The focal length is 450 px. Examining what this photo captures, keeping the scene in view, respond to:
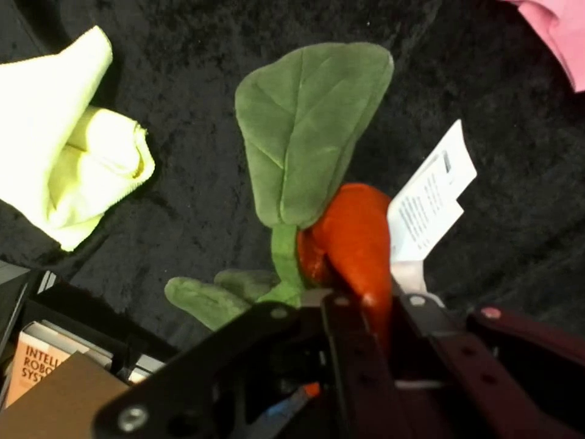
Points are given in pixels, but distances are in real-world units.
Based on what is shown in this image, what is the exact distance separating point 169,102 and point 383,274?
25.4cm

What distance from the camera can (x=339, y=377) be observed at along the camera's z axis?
0.293 ft

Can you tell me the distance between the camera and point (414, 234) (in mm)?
159

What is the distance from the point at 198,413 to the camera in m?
0.09

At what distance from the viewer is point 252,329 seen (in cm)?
11.2

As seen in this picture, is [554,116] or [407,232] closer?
[407,232]

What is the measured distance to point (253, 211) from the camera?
13.42 inches

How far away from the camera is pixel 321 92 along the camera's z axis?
0.499ft

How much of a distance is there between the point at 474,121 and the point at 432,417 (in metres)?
0.25

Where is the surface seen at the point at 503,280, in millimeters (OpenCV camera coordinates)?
(147, 43, 320)

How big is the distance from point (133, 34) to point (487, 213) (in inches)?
11.18

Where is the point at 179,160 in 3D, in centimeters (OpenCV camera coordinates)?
(-8.8, -4.6, 34.3)

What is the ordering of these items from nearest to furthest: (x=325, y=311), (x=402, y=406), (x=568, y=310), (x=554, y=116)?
(x=402, y=406), (x=325, y=311), (x=554, y=116), (x=568, y=310)

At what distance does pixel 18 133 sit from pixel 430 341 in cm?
32.1

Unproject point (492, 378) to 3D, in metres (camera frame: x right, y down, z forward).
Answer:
(0.040, 0.032, 0.091)

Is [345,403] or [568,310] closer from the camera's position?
[345,403]

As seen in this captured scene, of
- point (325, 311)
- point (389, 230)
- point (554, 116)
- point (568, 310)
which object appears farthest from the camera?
point (568, 310)

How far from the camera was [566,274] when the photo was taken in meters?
0.31

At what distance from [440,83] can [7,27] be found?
1.086ft

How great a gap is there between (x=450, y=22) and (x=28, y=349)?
0.92 m

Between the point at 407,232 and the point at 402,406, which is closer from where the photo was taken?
the point at 402,406

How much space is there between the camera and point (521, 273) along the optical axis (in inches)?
12.46

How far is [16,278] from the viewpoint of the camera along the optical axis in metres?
1.21
